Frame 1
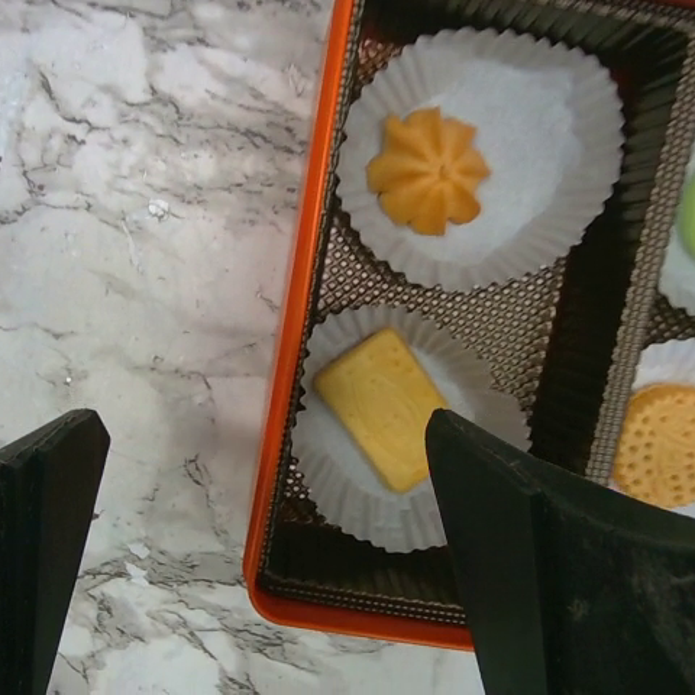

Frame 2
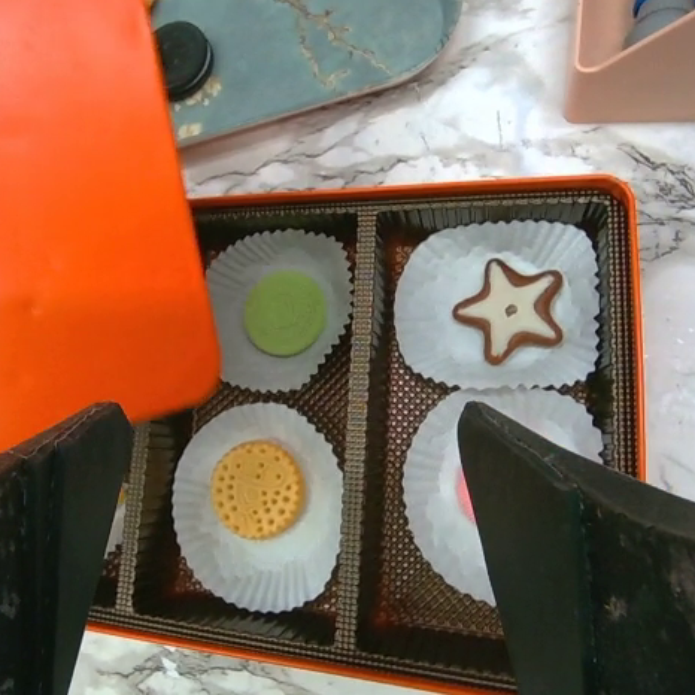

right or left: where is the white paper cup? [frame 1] right
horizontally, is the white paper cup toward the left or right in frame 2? left
